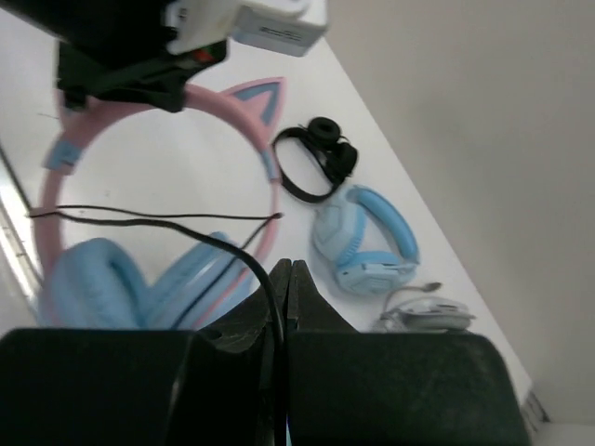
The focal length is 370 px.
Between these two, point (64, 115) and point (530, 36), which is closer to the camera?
point (64, 115)

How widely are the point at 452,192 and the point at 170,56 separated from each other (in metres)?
0.726

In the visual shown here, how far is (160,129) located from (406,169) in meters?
0.545

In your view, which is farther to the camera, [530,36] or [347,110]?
[347,110]

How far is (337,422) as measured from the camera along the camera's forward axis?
0.095ft

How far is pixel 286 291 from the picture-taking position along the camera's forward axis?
0.105 m

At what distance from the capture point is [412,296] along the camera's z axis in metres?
0.706

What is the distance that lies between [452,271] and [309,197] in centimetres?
39.1

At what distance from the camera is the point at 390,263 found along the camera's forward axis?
22.84 inches

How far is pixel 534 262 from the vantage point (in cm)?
72.2

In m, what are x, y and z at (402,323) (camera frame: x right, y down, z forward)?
(0.171, 0.183, 0.645)

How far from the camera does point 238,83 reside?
2.219ft

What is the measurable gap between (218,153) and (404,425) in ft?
1.971

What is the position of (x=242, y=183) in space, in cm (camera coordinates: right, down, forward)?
(-10.4, -6.0, 59.9)

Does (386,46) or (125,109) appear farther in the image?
(386,46)

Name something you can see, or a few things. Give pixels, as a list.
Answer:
- thin black cable [209, 240]

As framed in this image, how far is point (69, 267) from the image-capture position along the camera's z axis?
0.804 feet

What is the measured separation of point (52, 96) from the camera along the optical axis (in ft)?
1.604
